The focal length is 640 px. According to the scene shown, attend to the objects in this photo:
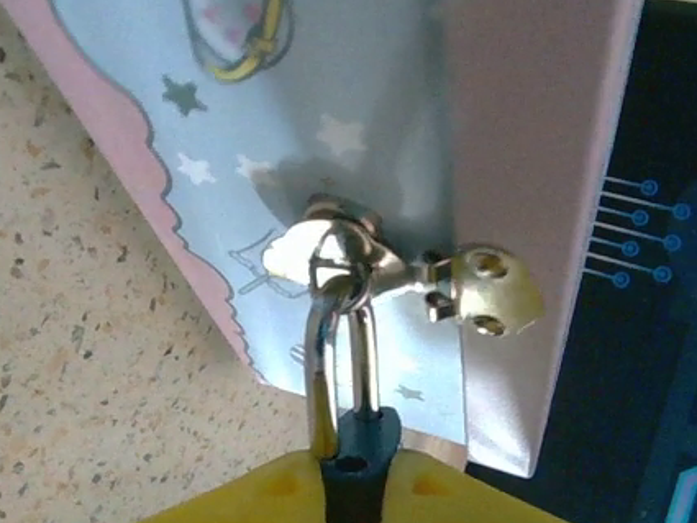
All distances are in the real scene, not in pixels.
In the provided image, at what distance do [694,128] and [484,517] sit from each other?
2.505 ft

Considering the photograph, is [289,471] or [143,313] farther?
[143,313]

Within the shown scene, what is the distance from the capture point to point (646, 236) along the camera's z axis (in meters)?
0.709

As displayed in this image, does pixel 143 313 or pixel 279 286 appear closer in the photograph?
pixel 279 286

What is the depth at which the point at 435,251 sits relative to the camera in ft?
0.292

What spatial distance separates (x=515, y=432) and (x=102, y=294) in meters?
0.091

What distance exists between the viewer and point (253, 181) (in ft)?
0.300

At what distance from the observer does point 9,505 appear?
0.399 ft

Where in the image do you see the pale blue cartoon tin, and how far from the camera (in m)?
[363, 59], 0.066 m

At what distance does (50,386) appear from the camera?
0.401ft

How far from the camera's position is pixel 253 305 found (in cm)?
12.6

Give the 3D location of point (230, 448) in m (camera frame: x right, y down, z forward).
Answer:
(-0.036, 0.057, 0.195)

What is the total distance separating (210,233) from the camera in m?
0.108

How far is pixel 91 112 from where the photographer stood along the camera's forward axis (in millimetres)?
92

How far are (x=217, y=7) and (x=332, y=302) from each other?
0.134 feet

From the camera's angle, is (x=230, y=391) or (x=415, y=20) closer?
(x=415, y=20)

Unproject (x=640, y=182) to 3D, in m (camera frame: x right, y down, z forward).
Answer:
(0.332, -0.089, 0.722)
